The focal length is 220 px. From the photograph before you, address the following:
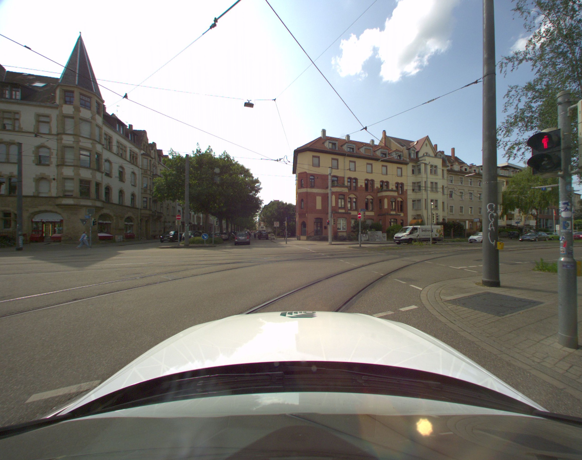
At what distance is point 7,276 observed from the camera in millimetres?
7372

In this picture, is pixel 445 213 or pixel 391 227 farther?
pixel 445 213

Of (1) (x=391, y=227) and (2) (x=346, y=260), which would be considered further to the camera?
(1) (x=391, y=227)

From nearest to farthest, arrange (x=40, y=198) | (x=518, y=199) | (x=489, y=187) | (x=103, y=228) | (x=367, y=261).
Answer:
(x=489, y=187) < (x=367, y=261) < (x=40, y=198) < (x=103, y=228) < (x=518, y=199)

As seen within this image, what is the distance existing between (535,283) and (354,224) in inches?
1185

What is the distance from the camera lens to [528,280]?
257 inches

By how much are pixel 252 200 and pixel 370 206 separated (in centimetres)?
2188

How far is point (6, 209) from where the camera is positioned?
23.8m

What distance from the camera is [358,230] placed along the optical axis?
3235 cm

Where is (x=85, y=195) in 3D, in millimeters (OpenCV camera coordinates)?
(-28464, -4386, 29630)

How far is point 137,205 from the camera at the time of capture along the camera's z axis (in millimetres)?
37173

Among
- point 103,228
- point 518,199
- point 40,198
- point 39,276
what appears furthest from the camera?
point 518,199

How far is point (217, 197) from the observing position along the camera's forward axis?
31.7 metres

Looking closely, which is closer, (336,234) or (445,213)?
(336,234)

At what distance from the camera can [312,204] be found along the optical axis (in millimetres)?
34933

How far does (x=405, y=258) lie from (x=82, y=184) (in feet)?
119

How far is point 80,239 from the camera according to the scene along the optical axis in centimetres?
2066

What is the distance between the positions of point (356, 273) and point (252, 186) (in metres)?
35.2

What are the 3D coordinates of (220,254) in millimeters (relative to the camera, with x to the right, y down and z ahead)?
(-4941, 1700, 14416)

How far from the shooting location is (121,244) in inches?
1176

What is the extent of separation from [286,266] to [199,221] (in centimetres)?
7624

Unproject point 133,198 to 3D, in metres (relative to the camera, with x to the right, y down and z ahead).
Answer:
(-26.86, -4.90, 36.25)

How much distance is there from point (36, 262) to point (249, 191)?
29904 mm
